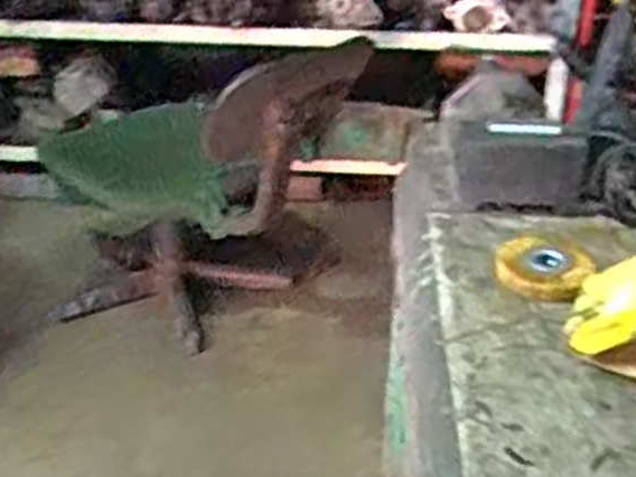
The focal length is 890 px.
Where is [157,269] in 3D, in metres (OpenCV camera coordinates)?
(-0.361, 0.069, 2.005)

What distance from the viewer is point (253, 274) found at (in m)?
2.002

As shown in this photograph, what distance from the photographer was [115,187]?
2.192 meters

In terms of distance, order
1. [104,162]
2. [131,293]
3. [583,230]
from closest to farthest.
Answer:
[583,230] < [131,293] < [104,162]

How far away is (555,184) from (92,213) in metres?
1.404

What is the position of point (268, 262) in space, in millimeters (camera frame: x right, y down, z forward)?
(-112, 54, 2011)

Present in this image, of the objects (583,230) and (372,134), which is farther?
(372,134)

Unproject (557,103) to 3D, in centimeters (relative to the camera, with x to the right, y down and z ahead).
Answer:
(57.2, -32.3, 215.0)

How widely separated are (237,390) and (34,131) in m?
1.118

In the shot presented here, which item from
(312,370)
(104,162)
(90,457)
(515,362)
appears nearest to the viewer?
(515,362)

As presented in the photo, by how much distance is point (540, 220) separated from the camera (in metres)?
1.070

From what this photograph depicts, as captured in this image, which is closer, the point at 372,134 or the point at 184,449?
the point at 184,449

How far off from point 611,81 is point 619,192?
0.762ft

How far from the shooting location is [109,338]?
1.861m

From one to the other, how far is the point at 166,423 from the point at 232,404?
5.23 inches

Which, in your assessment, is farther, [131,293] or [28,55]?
[28,55]

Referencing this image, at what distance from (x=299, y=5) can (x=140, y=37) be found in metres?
0.384

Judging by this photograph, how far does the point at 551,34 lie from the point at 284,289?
0.858 meters

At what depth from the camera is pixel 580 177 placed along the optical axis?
3.525ft

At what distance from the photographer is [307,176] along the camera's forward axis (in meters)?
2.348

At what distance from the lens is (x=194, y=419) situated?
5.557 ft

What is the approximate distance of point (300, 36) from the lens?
2.113 meters

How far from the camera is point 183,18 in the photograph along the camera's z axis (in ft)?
6.786
